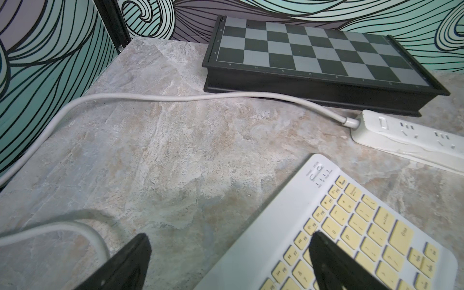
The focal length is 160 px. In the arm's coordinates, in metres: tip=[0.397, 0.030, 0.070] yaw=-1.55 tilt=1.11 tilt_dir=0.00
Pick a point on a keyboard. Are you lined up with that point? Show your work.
Keyboard: pixel (322, 201)
Spot straight below the gripper: (226, 252)
Offset right in the image ≈ 0.105 m
Offset up in the image ≈ 0.044 m
Image right, in the arm's axes = (cos(yaw), sin(yaw)) = (cos(-1.55), sin(-1.55)) = (0.021, -1.000)
Image up, in the arm's axes = (-sin(yaw), cos(yaw)) = (1.000, 0.021)
Move = offset right * image right + offset up * image up = 0.105 * (0.021, -1.000) + 0.044 * (1.000, 0.021) = (0.046, -0.104) m
Goal = tip + move = (0.397, 0.030) + (0.046, -0.104) = (0.443, -0.074) m
Distance to move = sqrt(0.046^2 + (-0.104)^2) = 0.114 m
Lined up (within 0.02 m)? 0.114 >= 0.02, so no
